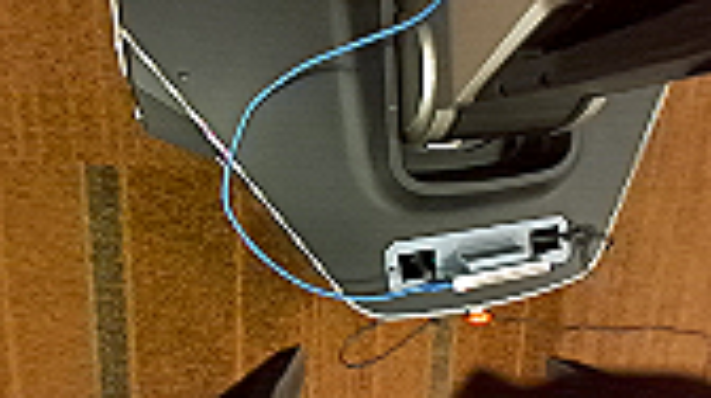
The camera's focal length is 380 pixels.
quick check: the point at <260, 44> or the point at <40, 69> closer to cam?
The point at <260, 44>.
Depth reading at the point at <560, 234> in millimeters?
Approx. 438 mm.
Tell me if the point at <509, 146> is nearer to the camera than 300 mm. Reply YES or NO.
NO.
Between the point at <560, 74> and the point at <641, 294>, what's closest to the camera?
The point at <560, 74>.
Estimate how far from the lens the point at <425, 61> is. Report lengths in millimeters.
Approx. 300 mm.
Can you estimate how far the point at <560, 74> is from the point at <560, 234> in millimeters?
Approx. 271 mm.
